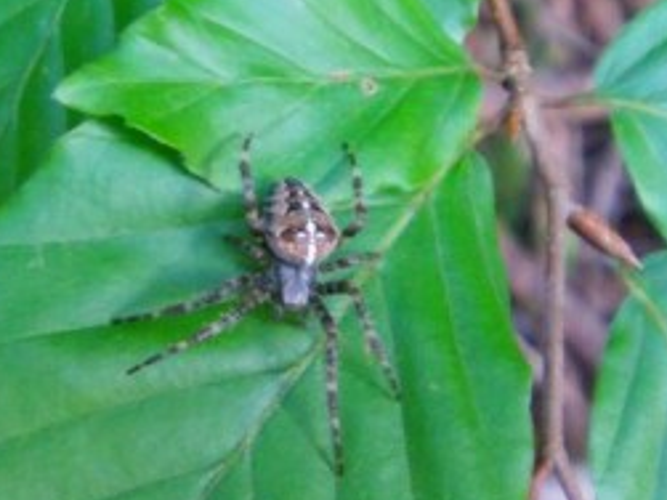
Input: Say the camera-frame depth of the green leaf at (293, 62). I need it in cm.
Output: Looks like 17.2 cm.
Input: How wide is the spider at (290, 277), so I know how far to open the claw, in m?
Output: 0.022 m or so.
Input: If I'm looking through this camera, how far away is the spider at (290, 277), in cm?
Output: Around 17.7 cm.
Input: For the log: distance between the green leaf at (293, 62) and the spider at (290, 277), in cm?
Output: About 1.8 cm.
